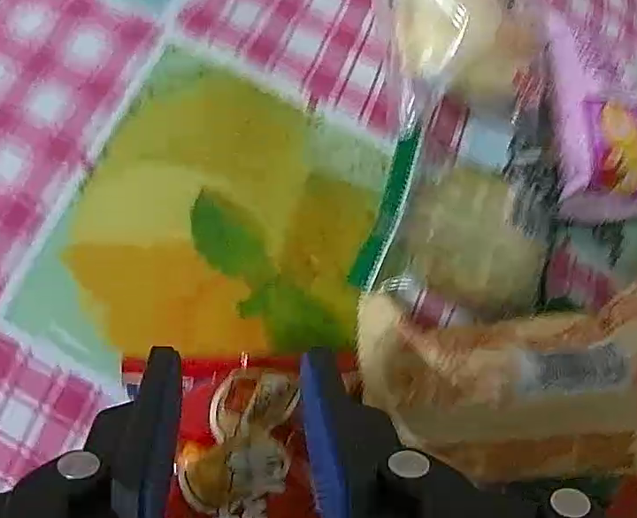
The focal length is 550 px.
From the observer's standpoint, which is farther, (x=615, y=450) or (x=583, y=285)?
(x=583, y=285)

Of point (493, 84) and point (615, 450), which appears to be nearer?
point (615, 450)

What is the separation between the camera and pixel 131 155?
6.87 inches

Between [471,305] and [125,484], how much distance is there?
0.139 meters

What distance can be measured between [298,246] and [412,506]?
0.393 feet

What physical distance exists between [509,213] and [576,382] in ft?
0.224

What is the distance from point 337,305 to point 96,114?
4.21 inches

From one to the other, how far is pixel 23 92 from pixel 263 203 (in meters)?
0.096

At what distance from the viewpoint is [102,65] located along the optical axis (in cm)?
17.7

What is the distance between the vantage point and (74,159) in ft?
0.551

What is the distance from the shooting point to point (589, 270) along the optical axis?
22.4 cm

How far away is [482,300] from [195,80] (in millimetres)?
128

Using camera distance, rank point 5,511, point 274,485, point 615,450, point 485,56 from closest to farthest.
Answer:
point 5,511 < point 274,485 < point 615,450 < point 485,56

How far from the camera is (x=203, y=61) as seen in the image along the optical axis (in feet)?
0.621

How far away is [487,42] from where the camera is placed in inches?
7.00

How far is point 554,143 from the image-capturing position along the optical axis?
8.86 inches

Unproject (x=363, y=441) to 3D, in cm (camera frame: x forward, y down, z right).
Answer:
(9.1, 3.2, 0.8)

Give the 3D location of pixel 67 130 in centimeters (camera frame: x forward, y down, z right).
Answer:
(16.9, -4.4, -8.5)

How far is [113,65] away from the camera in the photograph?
0.179 metres

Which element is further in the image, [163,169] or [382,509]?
[163,169]

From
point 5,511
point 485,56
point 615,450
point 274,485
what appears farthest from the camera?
point 485,56

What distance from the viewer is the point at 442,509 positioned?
2.86 inches

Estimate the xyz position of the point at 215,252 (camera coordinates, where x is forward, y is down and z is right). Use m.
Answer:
(0.177, -0.002, -0.034)
